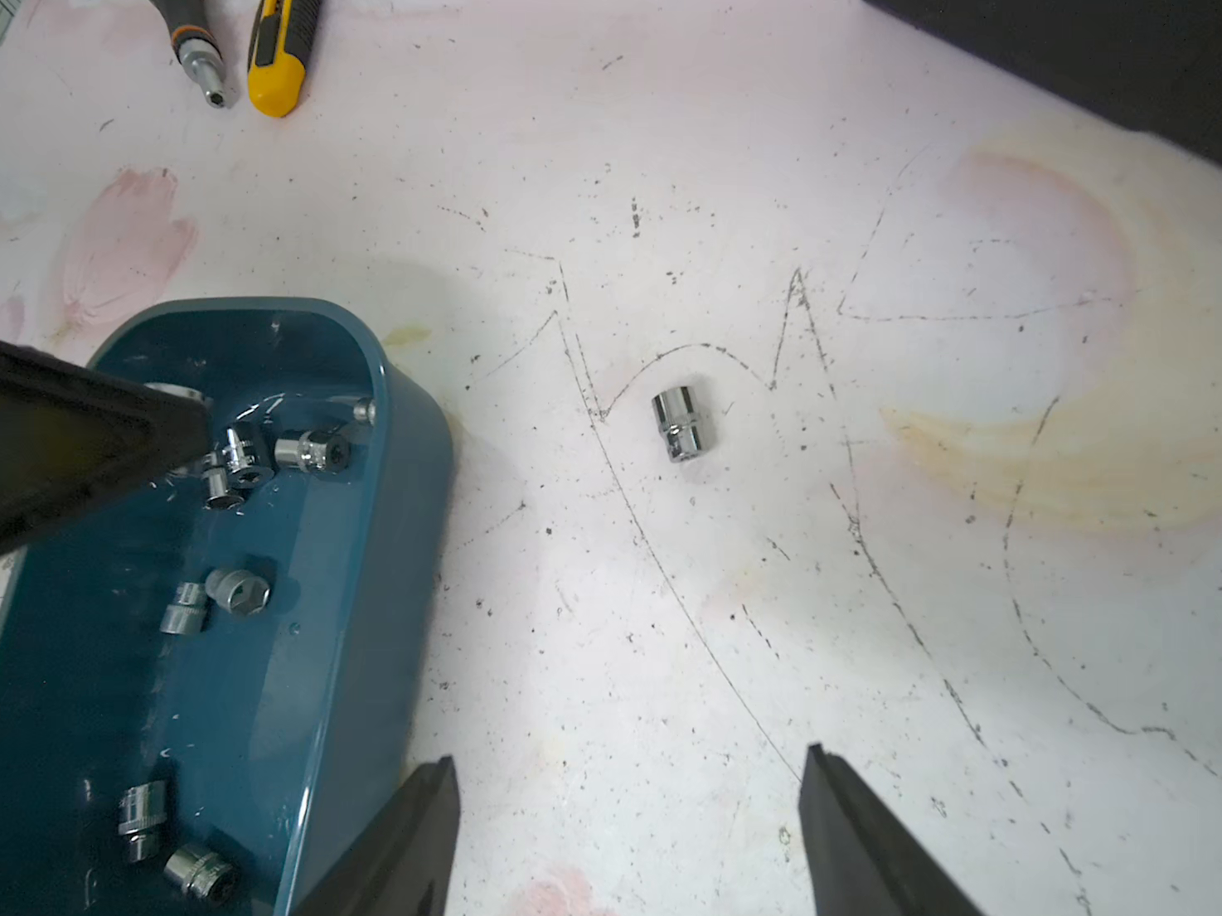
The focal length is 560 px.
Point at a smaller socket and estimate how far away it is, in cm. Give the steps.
Location: (202, 874)
Opposite edges: (169, 857), (232, 892)
Span in the image = √((232 − 169)² + (892 − 857)²) = 72 px
True span ≈ 3.0 cm
Distance = focal length × true span ÷ span in the image = 560 × 3.0 ÷ 72 = 23.3 cm
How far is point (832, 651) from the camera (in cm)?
20.2
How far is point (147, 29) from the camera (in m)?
0.400
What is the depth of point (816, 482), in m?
0.215
